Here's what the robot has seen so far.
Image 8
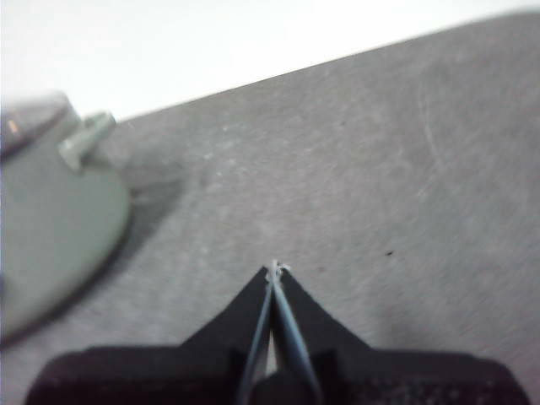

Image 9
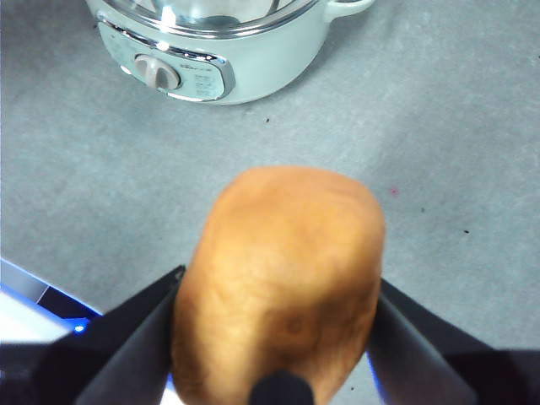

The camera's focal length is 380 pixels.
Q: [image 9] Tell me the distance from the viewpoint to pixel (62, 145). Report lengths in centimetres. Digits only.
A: 39.3
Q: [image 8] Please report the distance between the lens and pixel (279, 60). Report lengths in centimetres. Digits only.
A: 71.0
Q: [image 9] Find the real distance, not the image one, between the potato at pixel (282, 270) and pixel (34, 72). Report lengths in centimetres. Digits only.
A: 43.9
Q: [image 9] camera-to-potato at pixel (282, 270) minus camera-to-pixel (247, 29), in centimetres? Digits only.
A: -20.5
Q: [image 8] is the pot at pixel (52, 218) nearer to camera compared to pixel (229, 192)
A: Yes.
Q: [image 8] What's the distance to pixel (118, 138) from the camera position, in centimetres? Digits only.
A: 70.3
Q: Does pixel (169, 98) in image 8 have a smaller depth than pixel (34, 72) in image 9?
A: No.
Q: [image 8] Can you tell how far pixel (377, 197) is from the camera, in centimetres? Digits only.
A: 34.5
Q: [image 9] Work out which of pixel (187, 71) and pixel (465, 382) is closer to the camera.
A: pixel (465, 382)
